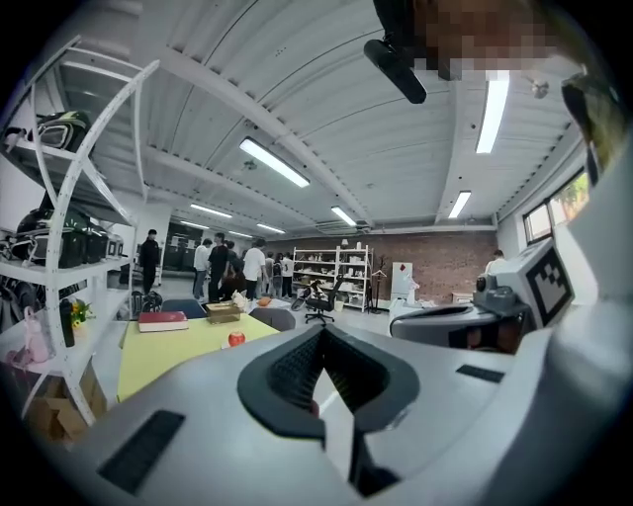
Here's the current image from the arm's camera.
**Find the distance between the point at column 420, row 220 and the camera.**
Somewhere near 399.0 centimetres.

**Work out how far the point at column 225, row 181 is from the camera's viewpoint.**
Close to 273.1 centimetres.

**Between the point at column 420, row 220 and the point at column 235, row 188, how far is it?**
It's about 510.2 centimetres.

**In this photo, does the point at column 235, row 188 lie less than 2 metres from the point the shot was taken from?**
Nope.

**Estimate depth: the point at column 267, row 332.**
Estimated at 81.6 centimetres.

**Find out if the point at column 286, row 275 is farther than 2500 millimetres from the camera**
Yep.

